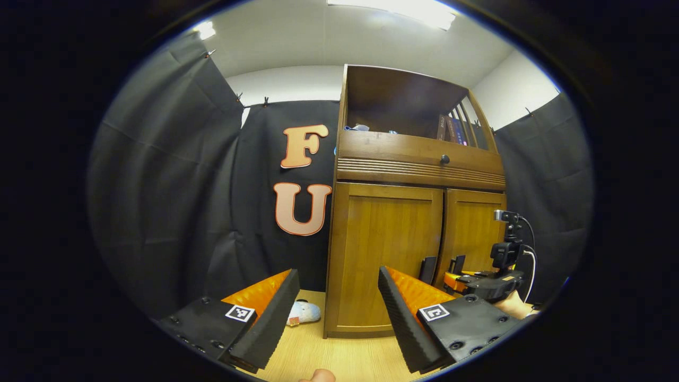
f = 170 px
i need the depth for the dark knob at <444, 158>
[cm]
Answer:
37.6 cm
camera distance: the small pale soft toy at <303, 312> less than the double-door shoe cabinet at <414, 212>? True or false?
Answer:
false
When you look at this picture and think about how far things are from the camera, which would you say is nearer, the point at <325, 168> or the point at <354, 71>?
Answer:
the point at <354, 71>
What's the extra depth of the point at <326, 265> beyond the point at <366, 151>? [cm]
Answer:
48.1 cm
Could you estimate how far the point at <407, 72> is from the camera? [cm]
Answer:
51.2 cm
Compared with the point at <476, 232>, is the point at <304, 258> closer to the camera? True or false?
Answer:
false
